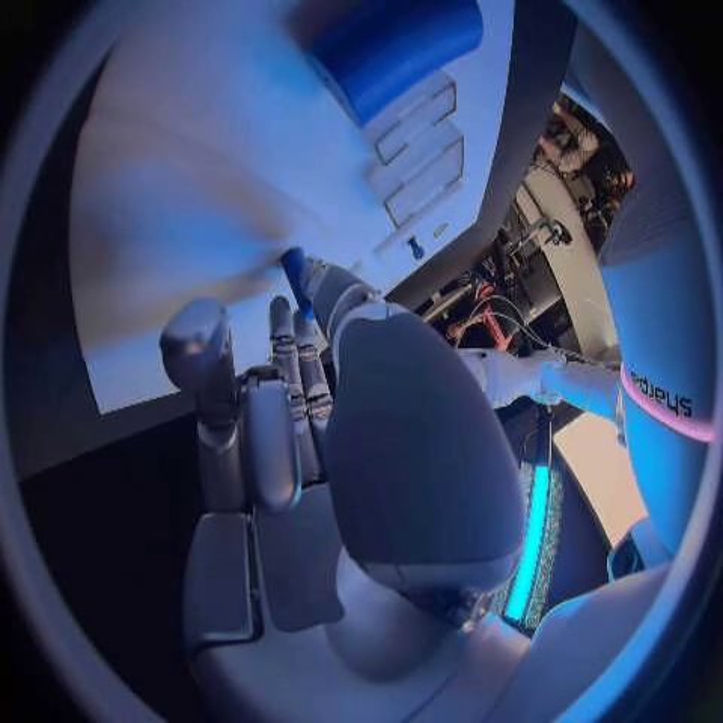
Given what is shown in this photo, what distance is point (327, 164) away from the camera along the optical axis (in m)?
0.09

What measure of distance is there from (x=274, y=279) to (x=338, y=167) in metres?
0.08

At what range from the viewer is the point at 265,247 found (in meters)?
0.12

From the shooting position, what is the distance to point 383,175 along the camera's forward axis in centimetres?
10.6

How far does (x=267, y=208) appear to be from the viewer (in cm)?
9.4

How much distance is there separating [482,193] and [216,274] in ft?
1.01

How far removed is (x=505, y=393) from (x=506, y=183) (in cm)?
35.3

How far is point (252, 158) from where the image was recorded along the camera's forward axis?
0.222 feet

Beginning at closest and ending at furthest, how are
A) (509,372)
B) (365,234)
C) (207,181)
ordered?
(207,181) → (365,234) → (509,372)

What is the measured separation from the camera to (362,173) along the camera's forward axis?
0.360ft

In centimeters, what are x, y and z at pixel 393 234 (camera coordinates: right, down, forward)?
(3.9, -10.3, 19.1)

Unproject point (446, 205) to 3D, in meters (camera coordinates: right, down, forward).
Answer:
(0.098, -0.134, 0.184)

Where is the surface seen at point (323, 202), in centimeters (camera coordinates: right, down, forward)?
(-2.1, -8.1, 11.5)

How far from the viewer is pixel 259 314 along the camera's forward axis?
175mm

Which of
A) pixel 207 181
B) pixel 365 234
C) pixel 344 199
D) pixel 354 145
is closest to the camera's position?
pixel 207 181

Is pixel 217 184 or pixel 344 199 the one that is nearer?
pixel 217 184

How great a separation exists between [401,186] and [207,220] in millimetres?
117

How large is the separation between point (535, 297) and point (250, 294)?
170.6 centimetres

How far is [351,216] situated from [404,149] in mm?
58

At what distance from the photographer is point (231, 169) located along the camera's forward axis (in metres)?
0.07

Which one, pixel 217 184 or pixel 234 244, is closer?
pixel 217 184

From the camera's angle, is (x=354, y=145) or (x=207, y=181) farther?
(x=354, y=145)

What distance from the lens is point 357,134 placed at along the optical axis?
84mm
